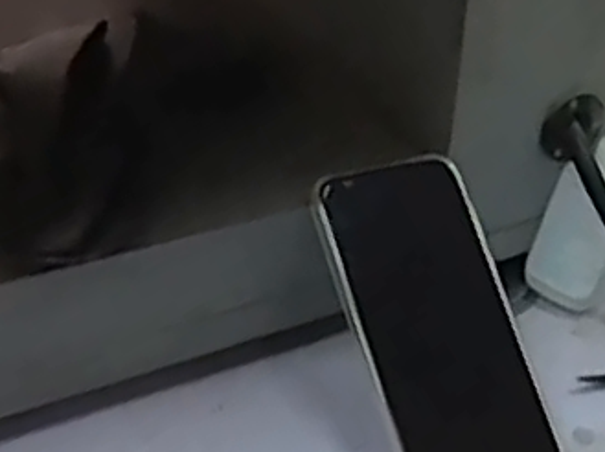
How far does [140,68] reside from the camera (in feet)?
1.81

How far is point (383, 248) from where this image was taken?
0.49 meters

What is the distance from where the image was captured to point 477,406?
1.540 ft

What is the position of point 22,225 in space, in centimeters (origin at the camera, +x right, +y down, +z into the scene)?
(-11.9, 0.0, 46.4)

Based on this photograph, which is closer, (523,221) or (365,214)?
(365,214)

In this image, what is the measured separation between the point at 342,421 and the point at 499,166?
0.536 feet

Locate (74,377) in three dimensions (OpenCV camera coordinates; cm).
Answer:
(-10.3, 6.9, 49.0)

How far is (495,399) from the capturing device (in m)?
0.47

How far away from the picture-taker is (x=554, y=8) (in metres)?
0.51

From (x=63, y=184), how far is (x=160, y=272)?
0.06m

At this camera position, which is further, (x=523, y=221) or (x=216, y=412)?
(x=523, y=221)

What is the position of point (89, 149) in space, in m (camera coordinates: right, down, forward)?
(-0.097, -0.035, 0.493)

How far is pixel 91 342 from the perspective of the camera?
490mm

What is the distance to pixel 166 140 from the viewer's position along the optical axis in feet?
1.65

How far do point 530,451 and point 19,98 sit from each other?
299mm

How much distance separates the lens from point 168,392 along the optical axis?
519mm

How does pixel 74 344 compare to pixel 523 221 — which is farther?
pixel 523 221

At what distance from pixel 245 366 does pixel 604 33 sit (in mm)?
251

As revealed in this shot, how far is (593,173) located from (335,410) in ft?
0.61

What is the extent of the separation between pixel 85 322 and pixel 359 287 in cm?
12.5

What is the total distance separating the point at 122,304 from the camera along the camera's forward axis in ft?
1.62
